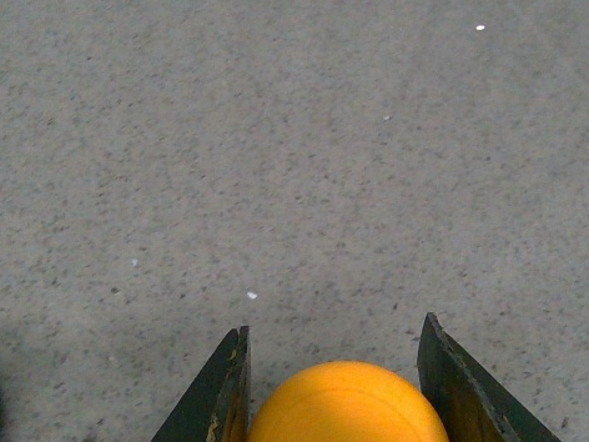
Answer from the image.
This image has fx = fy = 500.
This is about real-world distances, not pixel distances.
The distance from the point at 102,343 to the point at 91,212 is 7 cm.
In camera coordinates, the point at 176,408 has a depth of 7 cm.
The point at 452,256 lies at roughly 27 cm from the camera.
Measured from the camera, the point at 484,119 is 34 cm away.
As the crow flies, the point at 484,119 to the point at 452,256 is 12 cm.
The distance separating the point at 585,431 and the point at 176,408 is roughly 22 cm.
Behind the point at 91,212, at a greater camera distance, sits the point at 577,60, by 14 cm.
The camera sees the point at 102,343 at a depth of 21 cm.
